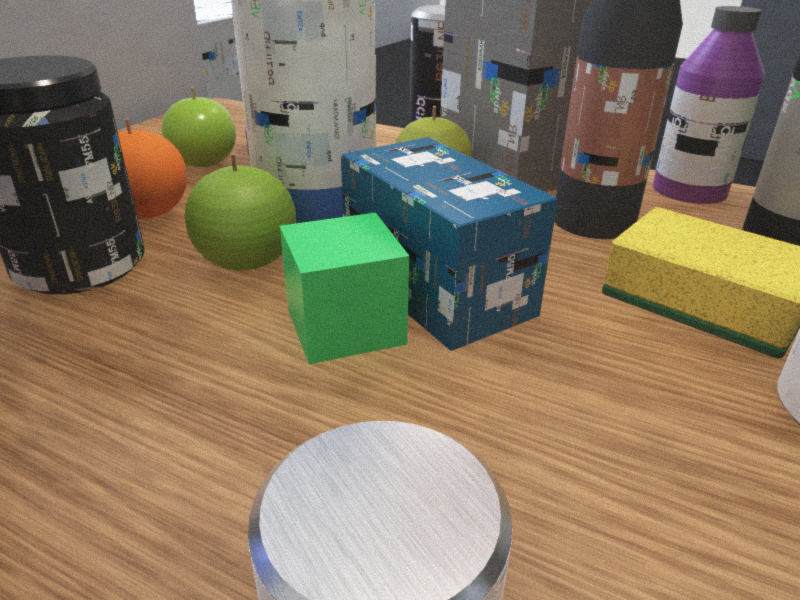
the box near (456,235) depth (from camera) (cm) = 30
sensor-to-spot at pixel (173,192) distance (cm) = 45
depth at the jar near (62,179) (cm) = 34
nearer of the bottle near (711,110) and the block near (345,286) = block
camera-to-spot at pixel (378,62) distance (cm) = 402
